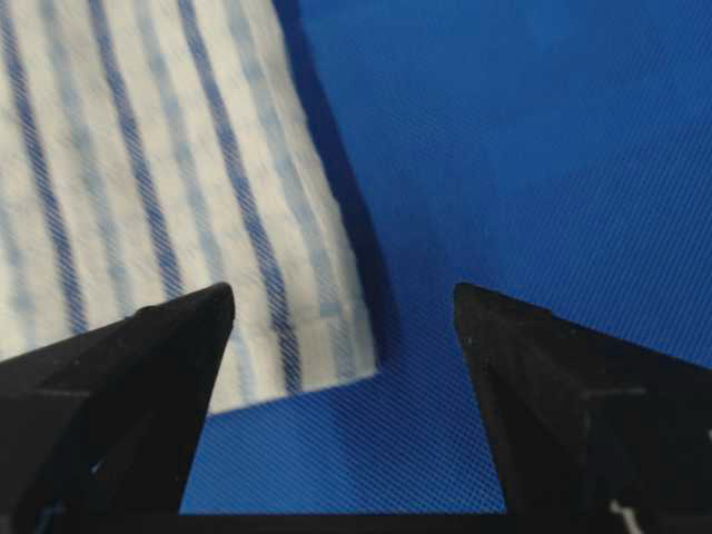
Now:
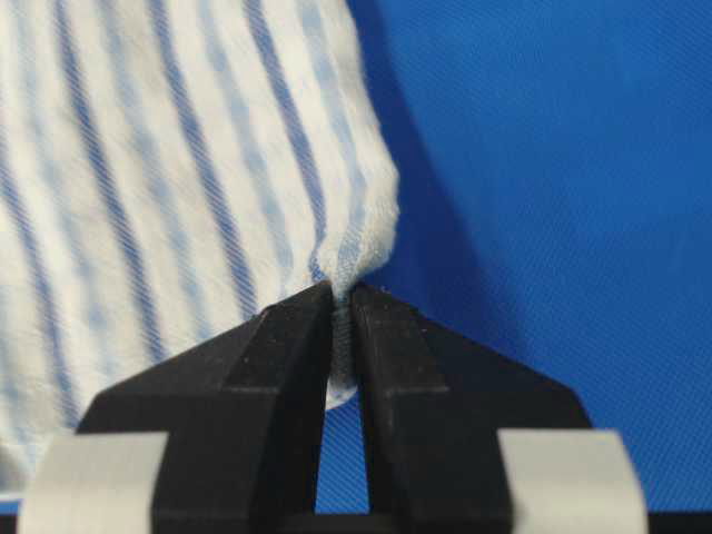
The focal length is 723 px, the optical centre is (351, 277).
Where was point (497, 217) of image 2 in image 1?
[421, 172]
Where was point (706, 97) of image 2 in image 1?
[619, 43]
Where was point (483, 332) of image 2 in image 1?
[412, 285]
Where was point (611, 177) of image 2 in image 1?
[529, 127]
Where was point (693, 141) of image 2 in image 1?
[608, 87]
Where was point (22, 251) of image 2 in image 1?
out of view
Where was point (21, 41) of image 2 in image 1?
out of view
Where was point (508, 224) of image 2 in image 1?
[432, 178]
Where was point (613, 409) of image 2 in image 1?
hidden
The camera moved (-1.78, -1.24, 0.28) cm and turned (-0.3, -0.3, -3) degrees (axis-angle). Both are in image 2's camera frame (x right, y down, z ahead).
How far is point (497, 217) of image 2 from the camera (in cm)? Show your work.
Match in image 1: (421, 172)
Lens distortion: small
Without the rotation = (421, 172) rotated by (0.3, 0.3, 3) degrees = (430, 172)
Disparity in x = 430 - 497 = -67 px
Pixels from centre = 430 - 351 = 79 px
Depth = (focal length * move right - pixels from centre * move ahead) / disparity = (723 * (-1.78) - 79 * 0.28) / (-67) = (-1286.94 - 22.12) / (-67) = -1309.06 / (-67) = 19.5 cm
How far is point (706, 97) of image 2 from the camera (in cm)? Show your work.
Match in image 1: (619, 43)
Lens distortion: small
Without the rotation = (619, 43) rotated by (0.3, 0.3, 3) degrees = (636, 53)
Disparity in x = 636 - 706 = -70 px
Pixels from centre = 636 - 351 = 285 px
Depth = (focal length * move right - pixels from centre * move ahead) / disparity = (723 * (-1.78) - 285 * 0.28) / (-70) = (-1286.94 - 79.8) / (-70) = -1366.74 / (-70) = 19.5 cm
